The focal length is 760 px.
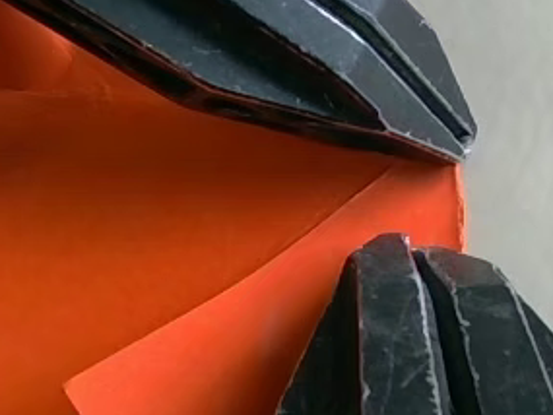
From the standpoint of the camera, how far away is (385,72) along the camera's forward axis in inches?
3.85

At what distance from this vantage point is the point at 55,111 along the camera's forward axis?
124 millimetres

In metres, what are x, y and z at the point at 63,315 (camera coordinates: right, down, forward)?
(-0.028, 0.014, 0.107)

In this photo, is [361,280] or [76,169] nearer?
[361,280]

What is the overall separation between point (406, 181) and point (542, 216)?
0.021 m

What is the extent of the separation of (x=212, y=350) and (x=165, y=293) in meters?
0.013

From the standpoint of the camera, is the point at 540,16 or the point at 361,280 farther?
the point at 540,16

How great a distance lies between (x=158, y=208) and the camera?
0.372ft

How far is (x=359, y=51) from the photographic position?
95 millimetres

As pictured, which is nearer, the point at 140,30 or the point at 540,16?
the point at 140,30

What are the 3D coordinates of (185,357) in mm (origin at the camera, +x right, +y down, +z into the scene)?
(-11, 19, 97)

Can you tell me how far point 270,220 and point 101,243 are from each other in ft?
0.079

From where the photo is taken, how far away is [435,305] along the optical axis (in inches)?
3.01

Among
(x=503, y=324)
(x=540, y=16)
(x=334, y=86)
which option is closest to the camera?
(x=503, y=324)

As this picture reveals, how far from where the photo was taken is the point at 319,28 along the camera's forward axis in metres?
0.093

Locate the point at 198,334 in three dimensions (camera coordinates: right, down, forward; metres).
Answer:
(-0.010, 0.016, 0.099)

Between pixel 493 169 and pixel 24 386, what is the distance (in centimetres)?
7.2

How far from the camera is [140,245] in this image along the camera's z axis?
111 mm

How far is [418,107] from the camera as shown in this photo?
0.102 m

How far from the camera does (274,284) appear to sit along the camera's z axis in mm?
103

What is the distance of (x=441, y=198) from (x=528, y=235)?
1.4cm

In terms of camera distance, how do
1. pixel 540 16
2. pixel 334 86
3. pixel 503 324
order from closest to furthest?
pixel 503 324
pixel 334 86
pixel 540 16

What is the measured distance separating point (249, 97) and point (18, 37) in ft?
0.170
